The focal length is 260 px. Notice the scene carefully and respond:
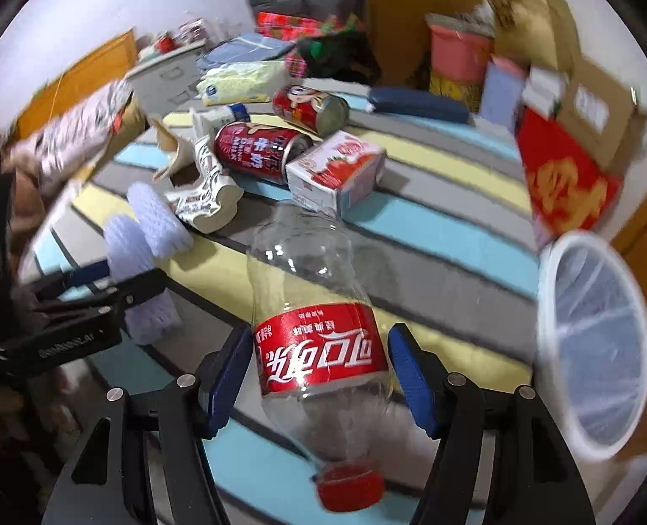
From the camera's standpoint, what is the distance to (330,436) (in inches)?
2.84

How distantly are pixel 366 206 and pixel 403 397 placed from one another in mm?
135

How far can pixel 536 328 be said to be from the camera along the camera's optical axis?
13.0 centimetres

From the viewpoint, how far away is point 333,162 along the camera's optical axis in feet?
0.559

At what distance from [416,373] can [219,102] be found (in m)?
0.428

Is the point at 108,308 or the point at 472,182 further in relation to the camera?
the point at 472,182

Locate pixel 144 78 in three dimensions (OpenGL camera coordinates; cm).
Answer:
(-76.9, 80.2, -71.1)

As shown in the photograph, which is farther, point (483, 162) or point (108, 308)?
point (483, 162)

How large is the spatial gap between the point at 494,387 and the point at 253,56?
2.777ft

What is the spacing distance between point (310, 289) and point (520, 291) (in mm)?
154

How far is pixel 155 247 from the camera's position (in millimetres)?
149

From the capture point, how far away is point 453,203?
7.57 inches

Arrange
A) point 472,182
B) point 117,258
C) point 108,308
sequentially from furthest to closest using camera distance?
1. point 472,182
2. point 117,258
3. point 108,308

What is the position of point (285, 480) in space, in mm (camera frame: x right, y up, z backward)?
(-19, -111, -97)

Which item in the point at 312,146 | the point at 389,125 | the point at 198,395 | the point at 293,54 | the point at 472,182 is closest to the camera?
the point at 198,395

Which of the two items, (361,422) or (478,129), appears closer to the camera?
(361,422)

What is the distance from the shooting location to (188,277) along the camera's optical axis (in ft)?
0.542

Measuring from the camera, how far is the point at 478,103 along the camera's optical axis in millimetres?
718

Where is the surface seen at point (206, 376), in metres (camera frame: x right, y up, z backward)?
(-0.037, -0.036, -0.071)

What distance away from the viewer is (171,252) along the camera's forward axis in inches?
6.22

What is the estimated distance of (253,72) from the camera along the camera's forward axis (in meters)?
0.287

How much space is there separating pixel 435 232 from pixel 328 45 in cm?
62.5

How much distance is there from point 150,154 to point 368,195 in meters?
0.289
